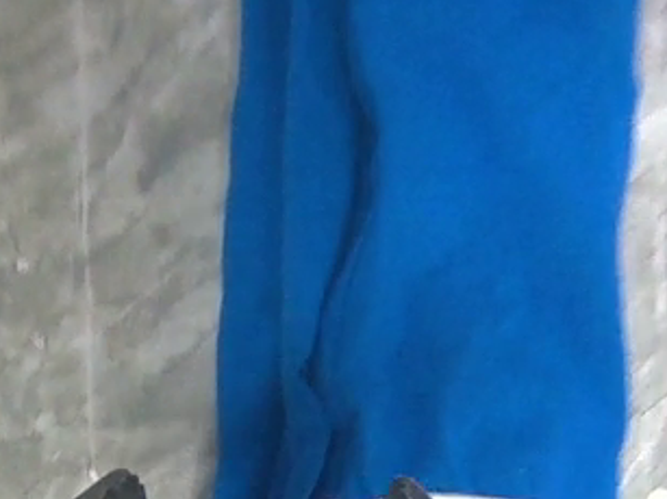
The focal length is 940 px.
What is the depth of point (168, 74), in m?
0.193
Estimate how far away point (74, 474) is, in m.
0.198
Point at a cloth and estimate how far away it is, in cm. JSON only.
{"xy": [433, 111], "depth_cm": 19.6}
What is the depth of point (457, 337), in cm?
20.4
